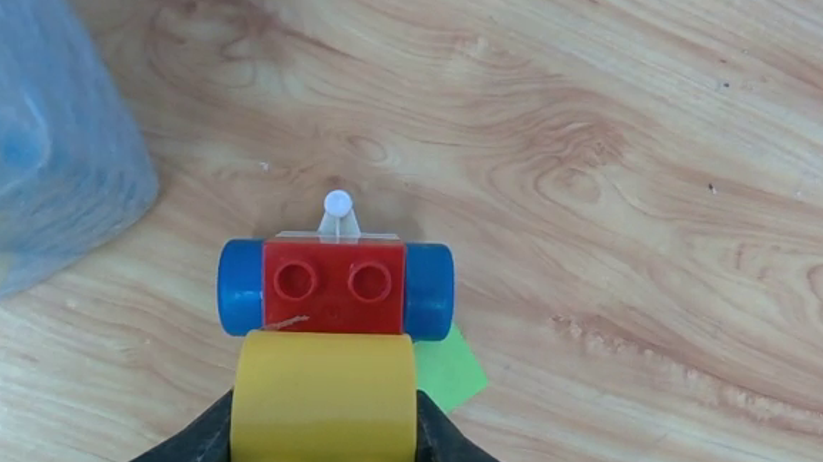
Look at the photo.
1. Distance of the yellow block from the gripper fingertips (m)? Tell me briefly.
Around 0.034 metres to the yellow block.
